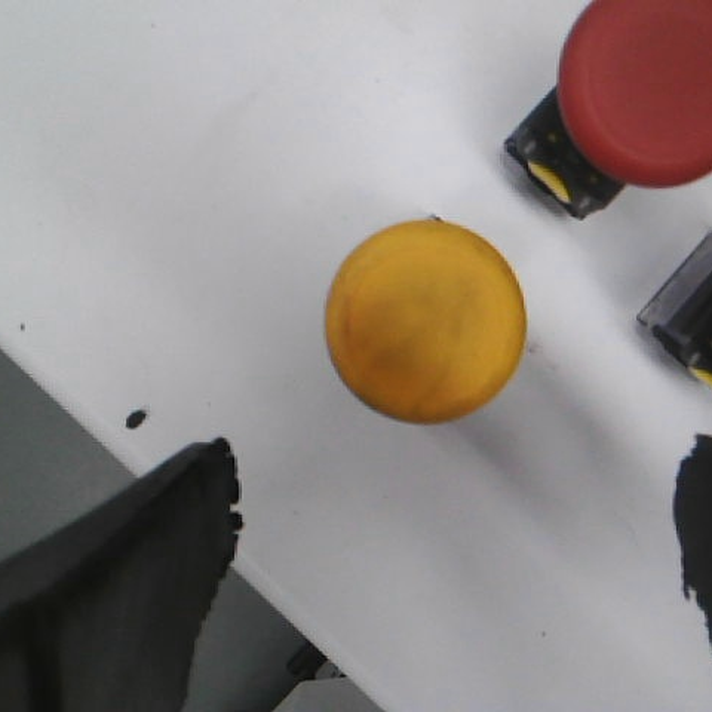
[request] If a robot misplaced the yellow button at (x=424, y=312) onto the red button at (x=659, y=74)'s location, which direction in the image fixes it, right or left?
[reply] Left
[request] Seen from behind a backlit sign showing this photo, does the yellow button at (x=424, y=312) appear to the left or right of the red button at (x=659, y=74)?
[reply] Right
